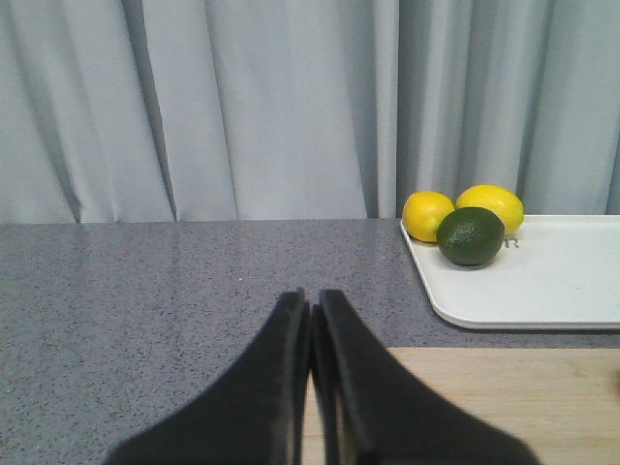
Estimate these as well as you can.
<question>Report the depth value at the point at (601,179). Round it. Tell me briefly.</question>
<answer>The point at (601,179) appears at a camera distance of 69cm.</answer>
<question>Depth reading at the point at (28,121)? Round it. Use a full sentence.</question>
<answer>The distance from the camera to the point at (28,121) comes out to 63cm.</answer>
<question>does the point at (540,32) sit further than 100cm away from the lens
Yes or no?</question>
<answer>no</answer>
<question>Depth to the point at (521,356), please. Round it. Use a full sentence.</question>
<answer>The distance from the camera to the point at (521,356) is 37cm.</answer>
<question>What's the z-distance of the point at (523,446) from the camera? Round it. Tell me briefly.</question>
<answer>The point at (523,446) is at a depth of 6cm.</answer>
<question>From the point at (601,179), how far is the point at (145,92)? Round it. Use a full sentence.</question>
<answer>In the real scene, the point at (601,179) and the point at (145,92) are separated by 65cm, point to point.</answer>
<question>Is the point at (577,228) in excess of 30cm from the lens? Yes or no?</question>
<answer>yes</answer>
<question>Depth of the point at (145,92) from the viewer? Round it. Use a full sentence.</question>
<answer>From where the picture was taken, the point at (145,92) is about 64cm away.</answer>
